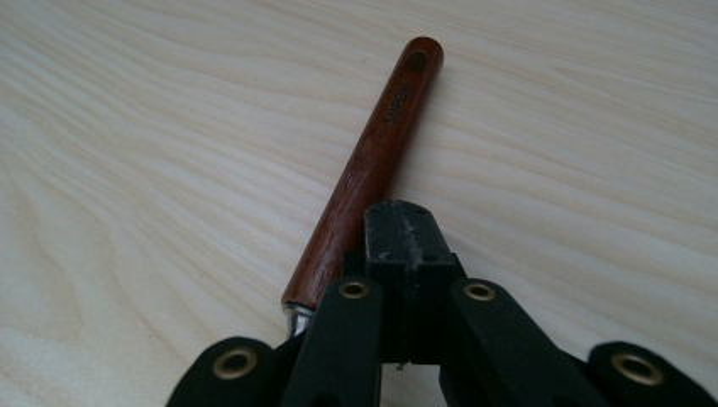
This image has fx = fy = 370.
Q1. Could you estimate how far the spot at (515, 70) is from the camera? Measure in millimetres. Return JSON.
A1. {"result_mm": 168}

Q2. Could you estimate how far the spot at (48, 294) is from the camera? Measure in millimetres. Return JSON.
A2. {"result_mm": 114}

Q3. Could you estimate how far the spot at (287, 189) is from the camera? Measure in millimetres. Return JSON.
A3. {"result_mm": 134}

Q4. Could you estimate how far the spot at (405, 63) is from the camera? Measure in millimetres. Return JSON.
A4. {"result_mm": 144}

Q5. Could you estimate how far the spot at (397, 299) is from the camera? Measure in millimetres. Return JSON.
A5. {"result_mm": 73}

